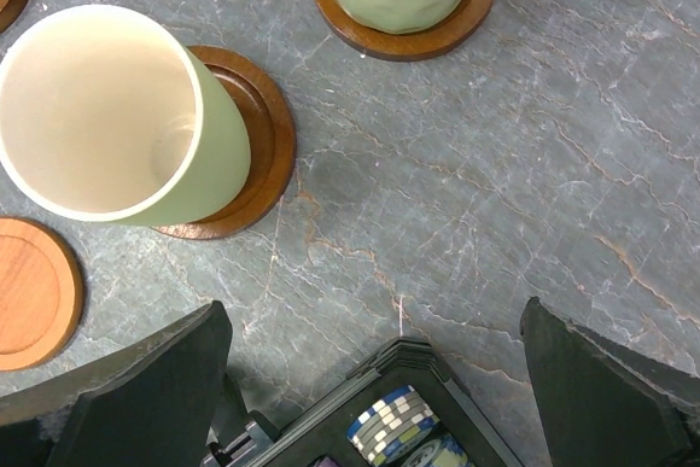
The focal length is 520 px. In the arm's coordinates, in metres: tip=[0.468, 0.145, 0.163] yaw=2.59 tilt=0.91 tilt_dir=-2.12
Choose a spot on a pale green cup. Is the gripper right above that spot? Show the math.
Pale green cup: pixel (110, 111)
Spot straight below the gripper: (377, 290)
Error right in the picture ≈ -0.126 m
Error up in the picture ≈ 0.087 m
Picture right, in the arm's axes = (cos(yaw), sin(yaw)) = (cos(2.59), sin(2.59)) = (-0.852, 0.524)
Picture up, in the arm's axes = (-sin(yaw), cos(yaw)) = (-0.524, -0.852)
Move = error right × picture right + error up × picture up = -0.126 × (-0.852, 0.524) + 0.087 × (-0.524, -0.852) = (0.062, -0.140) m
Target = tip + move = (0.468, 0.145) + (0.062, -0.140) = (0.530, 0.005) m
Length of the move = √(0.062² + (-0.140)²) = 0.153 m
Lined up (within 0.02 m)? 0.153 ≥ 0.02, so no
